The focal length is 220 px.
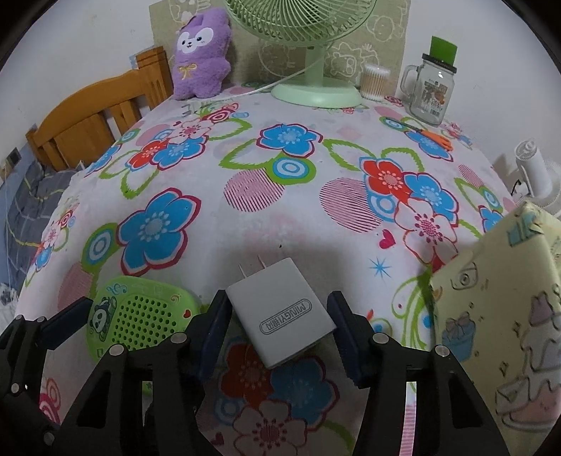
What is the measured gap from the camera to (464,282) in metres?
0.087

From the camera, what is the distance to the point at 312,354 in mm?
109

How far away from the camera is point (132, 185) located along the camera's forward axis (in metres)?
0.208

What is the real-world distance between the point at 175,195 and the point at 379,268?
0.189 metres

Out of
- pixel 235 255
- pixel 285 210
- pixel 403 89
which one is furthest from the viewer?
pixel 403 89

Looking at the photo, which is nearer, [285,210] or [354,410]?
[354,410]

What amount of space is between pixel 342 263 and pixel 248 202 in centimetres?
9.1

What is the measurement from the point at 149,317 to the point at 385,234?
0.591 feet

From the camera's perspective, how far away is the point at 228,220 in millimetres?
171

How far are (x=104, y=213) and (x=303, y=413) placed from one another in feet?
0.850

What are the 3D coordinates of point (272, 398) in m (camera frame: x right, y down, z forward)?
(-0.004, 0.093, 0.094)

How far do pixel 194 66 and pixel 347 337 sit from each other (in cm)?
48.4

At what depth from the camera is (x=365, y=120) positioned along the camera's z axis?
292 millimetres

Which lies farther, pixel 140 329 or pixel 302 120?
pixel 302 120

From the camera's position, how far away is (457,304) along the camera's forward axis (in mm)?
89

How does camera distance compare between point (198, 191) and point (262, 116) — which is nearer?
point (198, 191)

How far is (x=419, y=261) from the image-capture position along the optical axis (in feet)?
0.476

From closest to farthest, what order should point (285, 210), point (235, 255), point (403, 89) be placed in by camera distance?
point (235, 255)
point (285, 210)
point (403, 89)

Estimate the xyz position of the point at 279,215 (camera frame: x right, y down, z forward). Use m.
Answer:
(0.000, -0.010, 0.172)

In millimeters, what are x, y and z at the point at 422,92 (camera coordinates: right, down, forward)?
(265, -261, 288)

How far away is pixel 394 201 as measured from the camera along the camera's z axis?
0.183 m

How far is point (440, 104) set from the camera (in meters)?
0.278

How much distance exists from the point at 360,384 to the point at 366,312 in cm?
6.9
